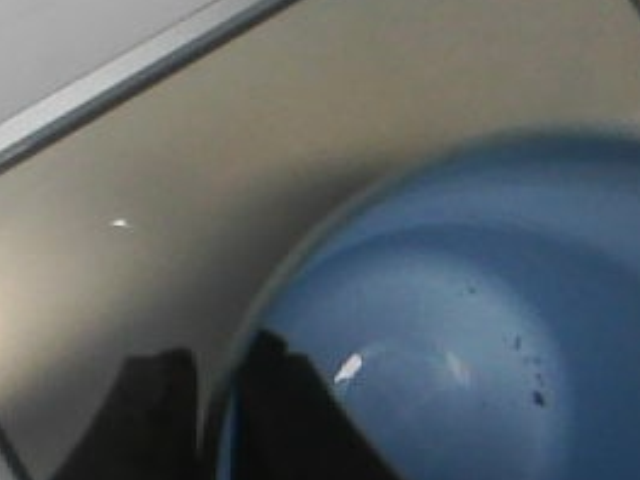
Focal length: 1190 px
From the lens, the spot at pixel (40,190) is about 191 millimetres away.
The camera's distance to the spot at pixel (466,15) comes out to 205 millimetres.
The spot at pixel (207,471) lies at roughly 109 millimetres from the camera.
